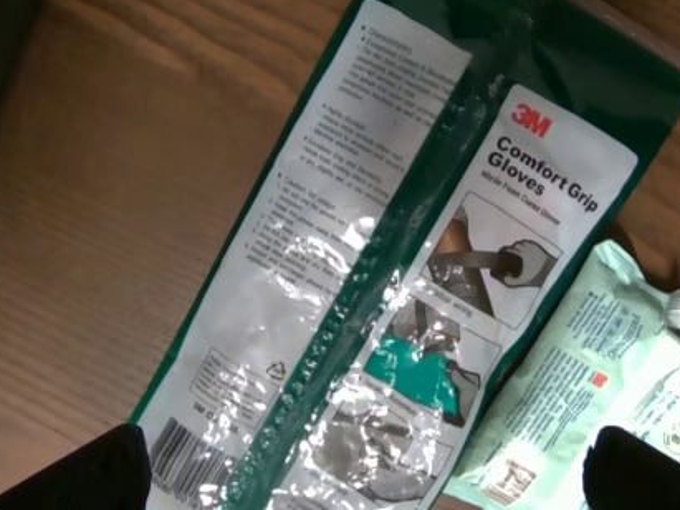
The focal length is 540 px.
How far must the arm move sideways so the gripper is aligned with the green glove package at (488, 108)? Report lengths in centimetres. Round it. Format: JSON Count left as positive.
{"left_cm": -5}

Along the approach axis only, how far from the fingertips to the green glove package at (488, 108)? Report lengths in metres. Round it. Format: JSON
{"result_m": 0.15}

